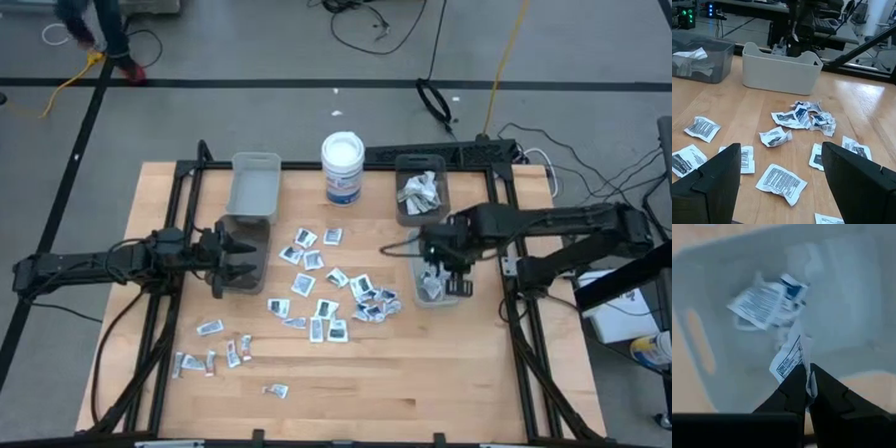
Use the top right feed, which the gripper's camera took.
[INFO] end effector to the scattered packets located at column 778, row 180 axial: 12.1 centimetres.
